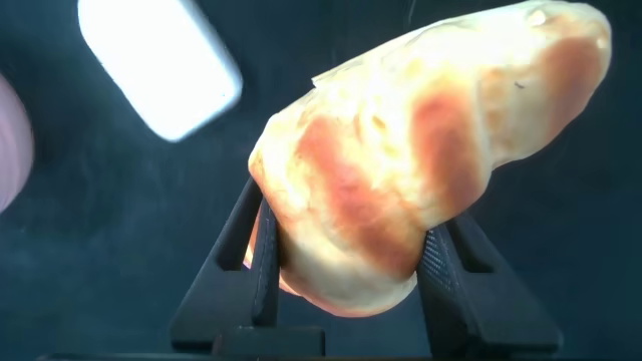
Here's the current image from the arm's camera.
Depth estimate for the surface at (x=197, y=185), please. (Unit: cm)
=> Roughly 22.9 centimetres.
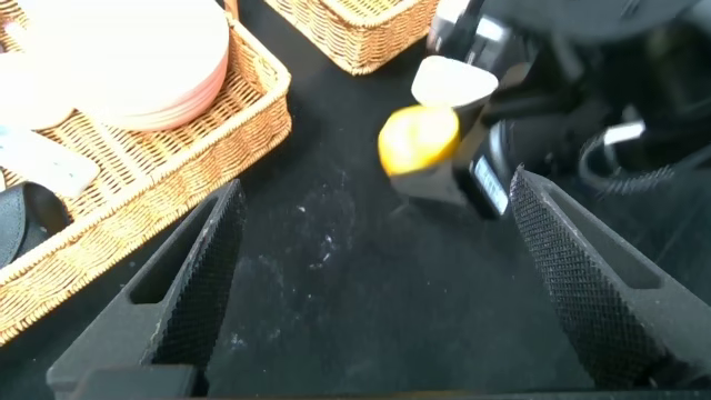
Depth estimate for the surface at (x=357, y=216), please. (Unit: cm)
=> Roughly 32.5 centimetres.
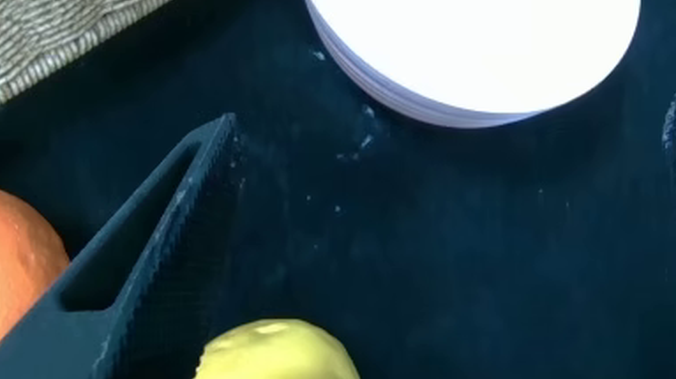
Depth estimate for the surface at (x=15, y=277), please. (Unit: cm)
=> Roughly 18.4 centimetres.
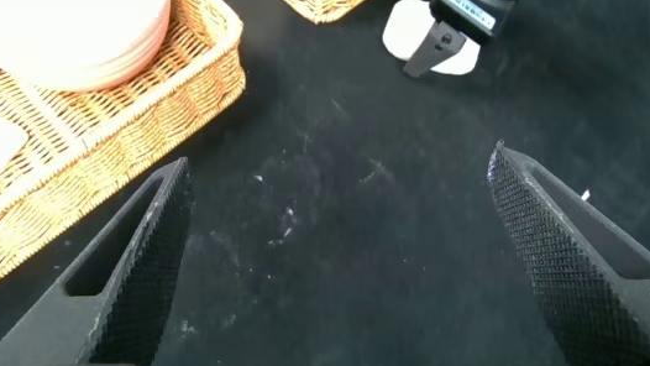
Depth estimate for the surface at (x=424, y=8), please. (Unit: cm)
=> Roughly 37.9 centimetres.
